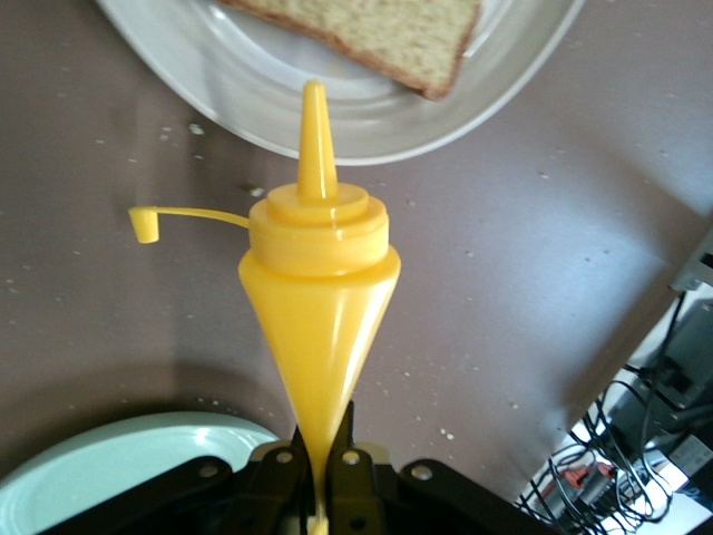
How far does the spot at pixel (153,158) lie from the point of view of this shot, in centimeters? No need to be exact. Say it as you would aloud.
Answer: Eighteen centimetres
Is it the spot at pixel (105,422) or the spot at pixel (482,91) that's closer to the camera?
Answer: The spot at pixel (482,91)
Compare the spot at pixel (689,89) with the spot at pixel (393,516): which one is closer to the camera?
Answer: The spot at pixel (393,516)
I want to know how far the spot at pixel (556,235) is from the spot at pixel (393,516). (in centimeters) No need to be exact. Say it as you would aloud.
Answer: Twenty-six centimetres
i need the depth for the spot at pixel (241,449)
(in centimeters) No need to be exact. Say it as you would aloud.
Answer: Twenty-nine centimetres
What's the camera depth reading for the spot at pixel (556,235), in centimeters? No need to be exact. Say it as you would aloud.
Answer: Thirty-one centimetres
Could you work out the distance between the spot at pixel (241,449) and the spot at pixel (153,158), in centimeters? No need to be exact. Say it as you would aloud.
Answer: Twenty centimetres
